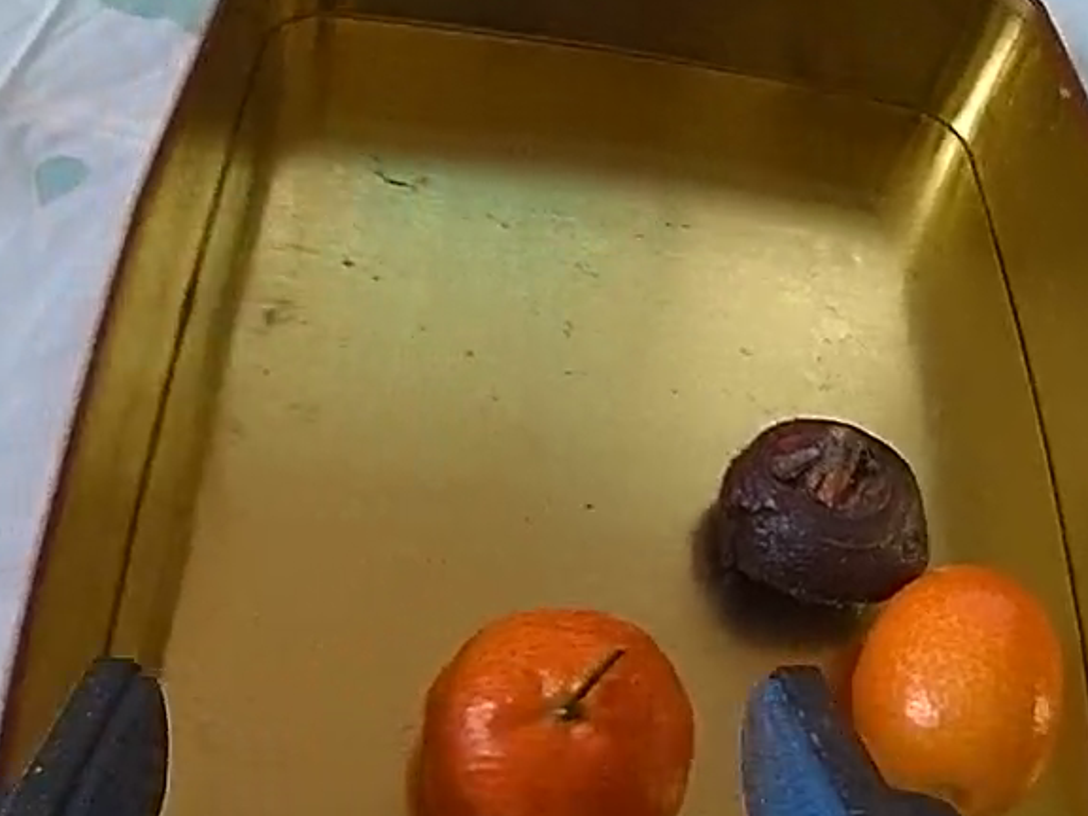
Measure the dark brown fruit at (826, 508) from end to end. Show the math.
Physical size ≈ 3.2 cm
Edges: (801, 607), (849, 424)
Apparent size = √((849 - 801)² + (607 - 424)²) = 189 px
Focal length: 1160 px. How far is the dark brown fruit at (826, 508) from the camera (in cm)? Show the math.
Distance = focal length · physical size / apparent size = 1160 · 3.2 / 189 = 19.6 cm
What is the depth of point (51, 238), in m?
0.22
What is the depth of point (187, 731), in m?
0.17
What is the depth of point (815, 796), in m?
0.10
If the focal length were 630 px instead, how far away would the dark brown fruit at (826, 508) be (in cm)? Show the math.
Distance = focal length · physical size / apparent size = 630 · 3.2 / 189 = 10.7 cm
